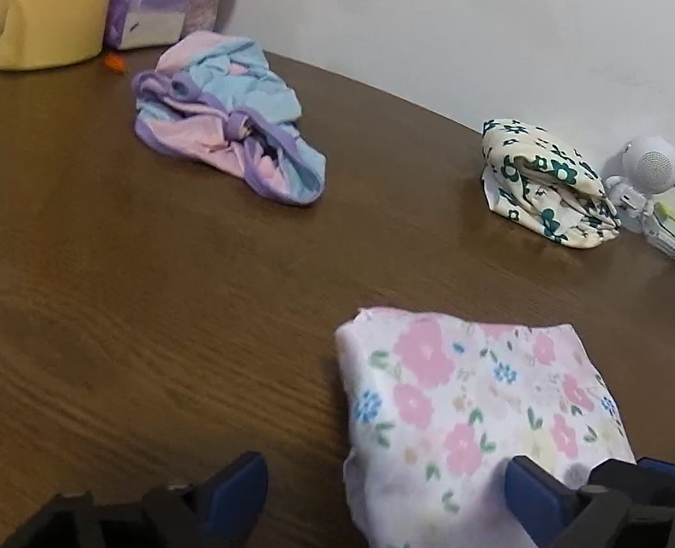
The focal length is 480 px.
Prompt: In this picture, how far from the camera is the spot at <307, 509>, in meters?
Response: approximately 0.154 meters

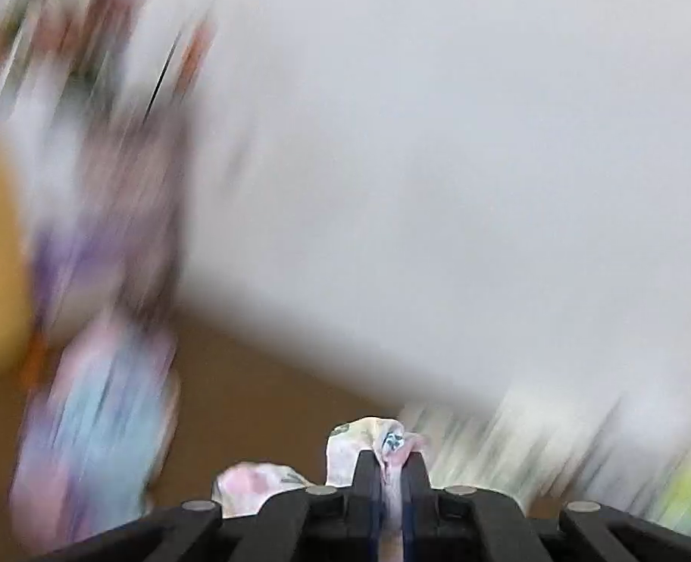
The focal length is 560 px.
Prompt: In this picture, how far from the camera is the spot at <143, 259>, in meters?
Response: approximately 0.729 meters

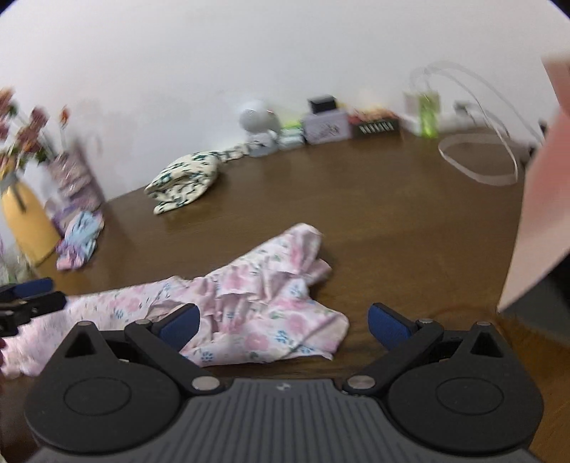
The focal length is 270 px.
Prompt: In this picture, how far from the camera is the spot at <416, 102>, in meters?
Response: approximately 0.448 meters

